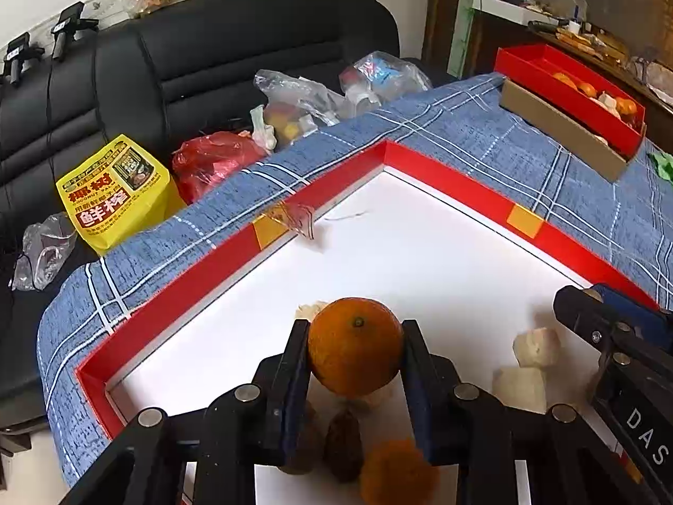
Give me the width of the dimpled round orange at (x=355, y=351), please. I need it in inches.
1.2 in.
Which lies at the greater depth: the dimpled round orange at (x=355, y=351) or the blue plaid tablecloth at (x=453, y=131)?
The blue plaid tablecloth.
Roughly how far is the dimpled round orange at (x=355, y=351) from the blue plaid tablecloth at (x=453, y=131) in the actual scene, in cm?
30.3 cm.
